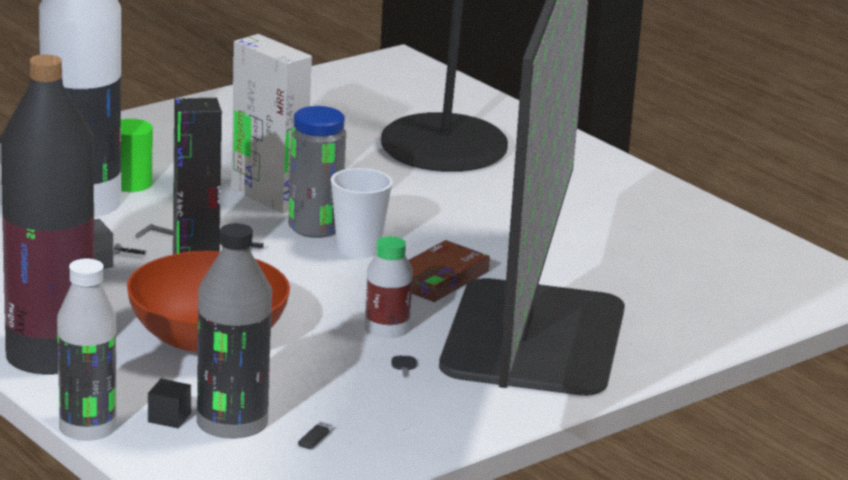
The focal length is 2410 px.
Which has the larger depth value, the plug at (315, 435) or the jar at (315, 169)? Use a full sentence.
Of the plug at (315, 435) and the jar at (315, 169), the one farther from the camera is the jar.
Identify the one closer to the camera: point (169, 276) or point (819, 234). Use a full sentence.
Checking point (169, 276) against point (819, 234), the one with less depth is point (169, 276).
Need depth of the box at (266, 116) from the camera. No need to be exact. Use a full sentence.
The box at (266, 116) is at a depth of 9ft.
quick check: point (240, 419) or point (237, 70) closer to cam? Use a full sentence.
Comparing how far point (240, 419) and point (237, 70) are from the camera, the nearer is point (240, 419).
